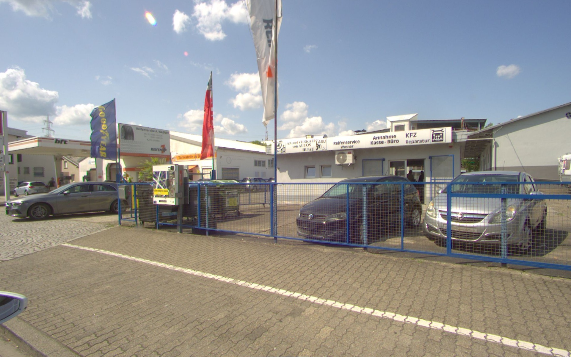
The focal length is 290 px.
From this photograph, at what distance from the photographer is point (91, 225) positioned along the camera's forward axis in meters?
9.49

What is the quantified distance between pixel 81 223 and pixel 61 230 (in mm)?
1351

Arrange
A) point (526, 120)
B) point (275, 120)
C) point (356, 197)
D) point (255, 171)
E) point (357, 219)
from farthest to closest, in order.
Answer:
point (255, 171)
point (526, 120)
point (275, 120)
point (357, 219)
point (356, 197)

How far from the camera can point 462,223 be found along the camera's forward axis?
17.2 feet

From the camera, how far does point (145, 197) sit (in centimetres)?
882

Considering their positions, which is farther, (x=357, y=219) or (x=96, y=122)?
(x=96, y=122)

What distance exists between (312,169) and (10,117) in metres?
21.1

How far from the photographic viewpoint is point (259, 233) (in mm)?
8057

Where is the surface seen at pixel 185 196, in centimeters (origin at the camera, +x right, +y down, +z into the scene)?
(-270, 33, 783)

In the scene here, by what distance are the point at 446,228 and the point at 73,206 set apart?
1329 centimetres

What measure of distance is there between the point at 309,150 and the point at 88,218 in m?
10.3

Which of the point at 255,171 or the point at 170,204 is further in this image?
the point at 255,171

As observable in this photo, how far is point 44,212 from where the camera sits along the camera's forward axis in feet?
36.8

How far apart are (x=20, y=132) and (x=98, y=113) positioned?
43991 mm

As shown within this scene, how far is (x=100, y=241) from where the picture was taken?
6977mm

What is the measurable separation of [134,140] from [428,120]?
241 feet

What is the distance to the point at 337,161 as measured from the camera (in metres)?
14.9

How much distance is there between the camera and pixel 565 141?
2510 centimetres

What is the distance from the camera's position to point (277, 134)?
6.19 m

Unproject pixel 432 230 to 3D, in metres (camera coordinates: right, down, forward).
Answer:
(2.92, 0.90, 5.81)

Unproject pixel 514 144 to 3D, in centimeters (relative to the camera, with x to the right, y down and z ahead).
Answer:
(2111, -348, 2692)

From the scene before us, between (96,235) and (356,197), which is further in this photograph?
(96,235)

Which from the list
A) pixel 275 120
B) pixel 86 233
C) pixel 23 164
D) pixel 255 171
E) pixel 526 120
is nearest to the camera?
pixel 275 120
